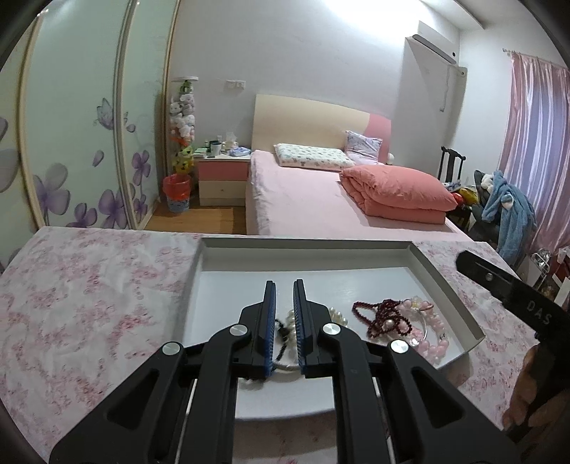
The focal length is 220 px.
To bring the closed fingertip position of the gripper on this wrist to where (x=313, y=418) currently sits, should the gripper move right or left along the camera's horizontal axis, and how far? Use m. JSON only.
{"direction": "right", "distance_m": 0.024}

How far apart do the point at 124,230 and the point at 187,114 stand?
1716mm

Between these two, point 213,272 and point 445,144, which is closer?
point 213,272

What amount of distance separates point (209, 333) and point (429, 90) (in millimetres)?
3131

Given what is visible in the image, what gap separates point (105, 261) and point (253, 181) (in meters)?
1.293

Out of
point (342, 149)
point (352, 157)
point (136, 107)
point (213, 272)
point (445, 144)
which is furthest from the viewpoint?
point (445, 144)

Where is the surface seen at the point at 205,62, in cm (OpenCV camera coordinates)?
(-72.3, -154.4, 147.6)

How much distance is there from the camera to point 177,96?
1.508 meters

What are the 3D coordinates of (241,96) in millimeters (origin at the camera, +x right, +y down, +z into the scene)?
(-397, -1249, 1725)

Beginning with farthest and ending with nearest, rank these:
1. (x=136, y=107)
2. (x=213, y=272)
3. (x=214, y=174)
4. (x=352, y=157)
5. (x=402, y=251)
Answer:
1. (x=352, y=157)
2. (x=214, y=174)
3. (x=136, y=107)
4. (x=402, y=251)
5. (x=213, y=272)

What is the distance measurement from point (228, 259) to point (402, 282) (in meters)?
0.246

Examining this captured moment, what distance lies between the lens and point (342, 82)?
5.816 feet

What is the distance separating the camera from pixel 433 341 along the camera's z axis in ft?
0.635

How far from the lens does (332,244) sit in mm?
298

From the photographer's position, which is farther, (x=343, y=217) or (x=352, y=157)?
(x=352, y=157)

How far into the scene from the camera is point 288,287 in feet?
0.844

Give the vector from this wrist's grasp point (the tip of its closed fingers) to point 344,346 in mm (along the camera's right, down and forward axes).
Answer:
(21, 4, -65)

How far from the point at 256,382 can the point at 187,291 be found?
0.110 m

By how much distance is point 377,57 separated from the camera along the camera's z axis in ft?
5.353

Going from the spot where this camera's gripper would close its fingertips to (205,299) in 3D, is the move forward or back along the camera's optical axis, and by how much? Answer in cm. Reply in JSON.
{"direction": "forward", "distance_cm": 9.2}

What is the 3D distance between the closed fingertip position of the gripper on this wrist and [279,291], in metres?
0.123

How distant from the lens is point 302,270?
0.933 feet

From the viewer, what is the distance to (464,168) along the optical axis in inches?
80.33

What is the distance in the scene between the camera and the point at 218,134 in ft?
6.177

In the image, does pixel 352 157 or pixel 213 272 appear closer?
pixel 213 272

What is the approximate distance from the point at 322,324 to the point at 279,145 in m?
1.933

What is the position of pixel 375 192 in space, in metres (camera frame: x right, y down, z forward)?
(0.479, -0.205, 1.075)
